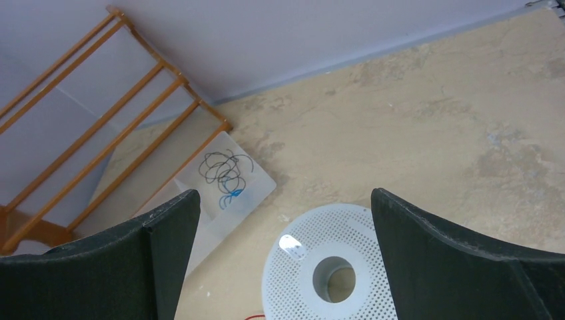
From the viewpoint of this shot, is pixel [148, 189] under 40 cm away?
No.
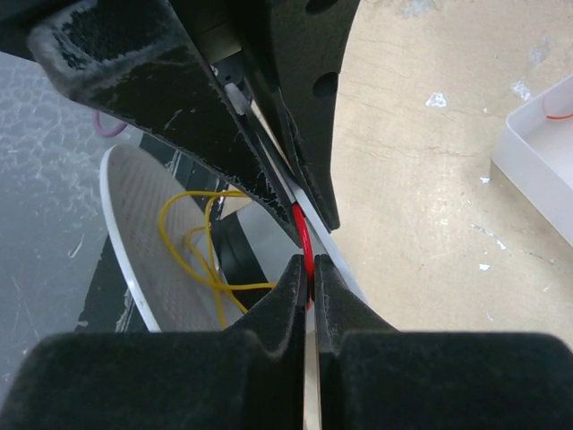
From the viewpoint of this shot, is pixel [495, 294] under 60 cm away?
Yes.
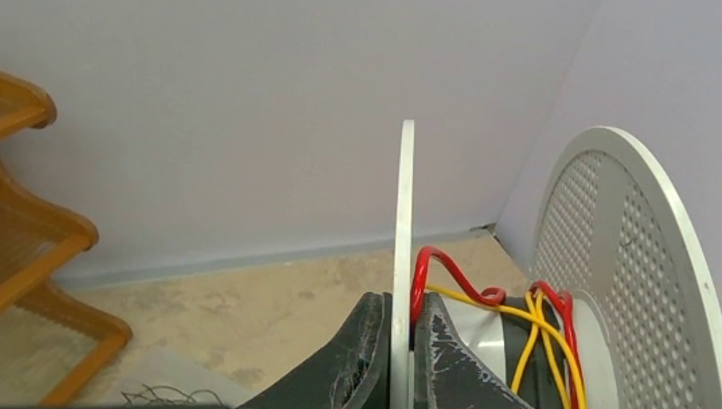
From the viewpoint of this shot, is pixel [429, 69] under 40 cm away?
No.
